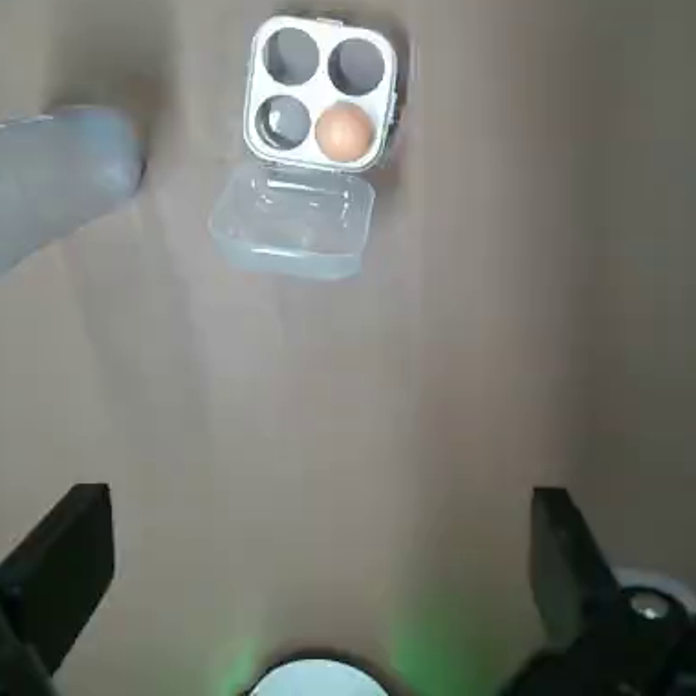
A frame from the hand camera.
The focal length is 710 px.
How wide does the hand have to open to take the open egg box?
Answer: 9.7 cm.
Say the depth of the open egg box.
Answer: 50.5 cm.
